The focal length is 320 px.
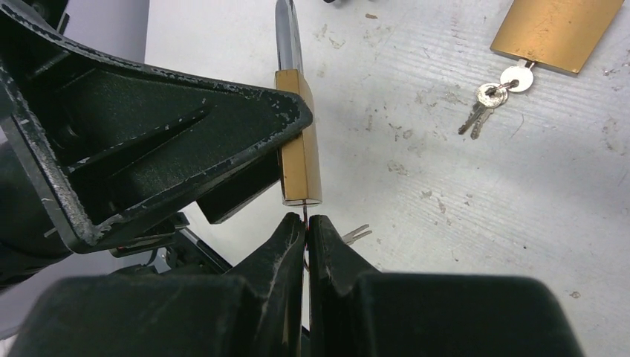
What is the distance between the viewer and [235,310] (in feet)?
0.125

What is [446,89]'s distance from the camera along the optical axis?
0.262 m

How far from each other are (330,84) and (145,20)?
15.92 inches

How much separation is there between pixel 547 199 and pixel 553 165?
0.025 m

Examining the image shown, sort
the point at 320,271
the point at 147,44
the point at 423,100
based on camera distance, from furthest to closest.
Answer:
the point at 147,44 → the point at 423,100 → the point at 320,271

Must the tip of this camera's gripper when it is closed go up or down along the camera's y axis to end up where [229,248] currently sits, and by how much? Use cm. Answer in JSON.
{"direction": "down", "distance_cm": 8.2}

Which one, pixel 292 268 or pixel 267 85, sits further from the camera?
pixel 267 85

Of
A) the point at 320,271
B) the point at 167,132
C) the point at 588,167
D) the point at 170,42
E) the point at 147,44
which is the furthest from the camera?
the point at 147,44

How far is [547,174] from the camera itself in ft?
0.753

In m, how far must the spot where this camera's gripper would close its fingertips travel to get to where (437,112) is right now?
0.177

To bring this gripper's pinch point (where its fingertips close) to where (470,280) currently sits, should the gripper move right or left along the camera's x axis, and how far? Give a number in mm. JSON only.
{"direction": "right", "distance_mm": 20}

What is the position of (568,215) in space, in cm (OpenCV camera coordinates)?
(18.1, 2.6, 22.5)

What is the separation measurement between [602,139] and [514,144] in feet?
0.162

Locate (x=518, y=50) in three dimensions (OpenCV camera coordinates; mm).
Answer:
(140, -87, 217)

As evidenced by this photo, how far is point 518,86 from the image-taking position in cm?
22.8

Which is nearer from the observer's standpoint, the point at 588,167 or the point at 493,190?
the point at 588,167

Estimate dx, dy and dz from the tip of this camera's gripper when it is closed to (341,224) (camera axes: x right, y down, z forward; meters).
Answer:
(0.033, 0.031, 0.192)

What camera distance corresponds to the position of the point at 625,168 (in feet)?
0.671

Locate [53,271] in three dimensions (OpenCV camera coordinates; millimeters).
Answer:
(-467, 169, 575)

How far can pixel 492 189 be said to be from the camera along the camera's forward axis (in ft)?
0.824

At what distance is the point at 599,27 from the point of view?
0.193 meters

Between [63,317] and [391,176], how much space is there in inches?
11.31

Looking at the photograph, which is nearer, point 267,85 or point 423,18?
point 423,18

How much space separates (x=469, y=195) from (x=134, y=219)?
0.804ft

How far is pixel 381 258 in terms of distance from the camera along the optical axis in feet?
1.042

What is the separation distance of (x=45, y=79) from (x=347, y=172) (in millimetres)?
254

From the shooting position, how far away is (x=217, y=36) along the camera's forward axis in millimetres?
418
